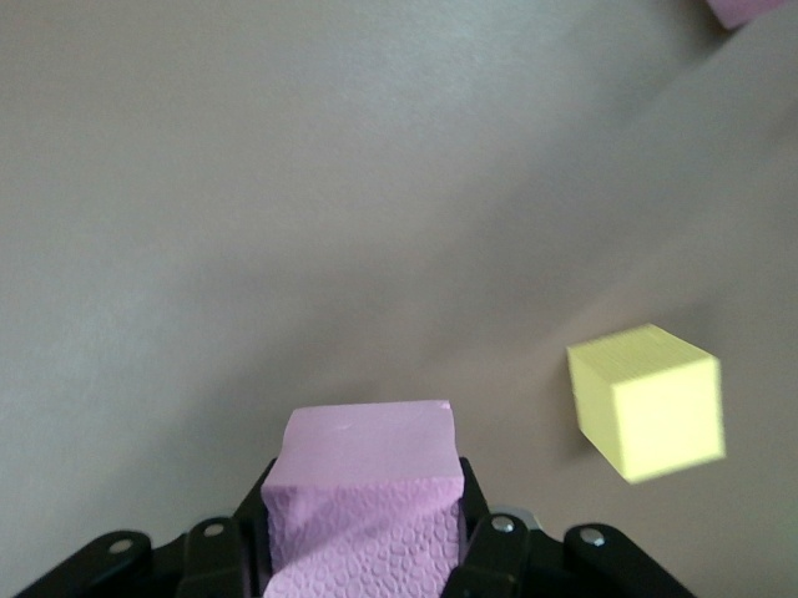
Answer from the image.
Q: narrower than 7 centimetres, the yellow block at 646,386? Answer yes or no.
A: no
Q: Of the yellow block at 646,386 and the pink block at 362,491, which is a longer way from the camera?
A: the yellow block
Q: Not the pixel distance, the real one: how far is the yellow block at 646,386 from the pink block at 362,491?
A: 19.2 centimetres
